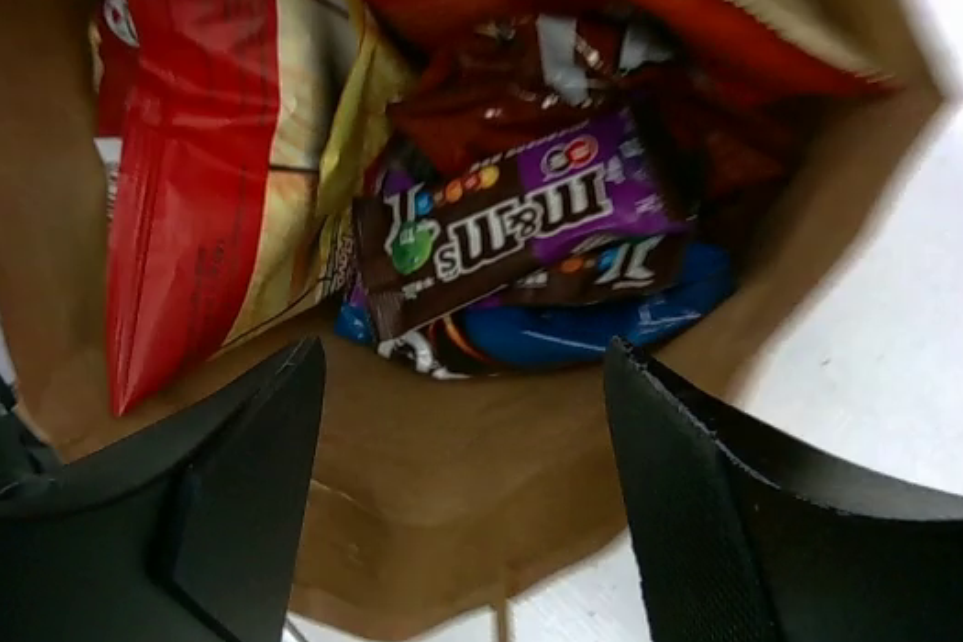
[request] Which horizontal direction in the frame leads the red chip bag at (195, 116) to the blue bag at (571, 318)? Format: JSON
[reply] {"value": "right"}
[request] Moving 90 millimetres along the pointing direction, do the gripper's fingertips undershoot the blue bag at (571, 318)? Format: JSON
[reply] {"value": false}
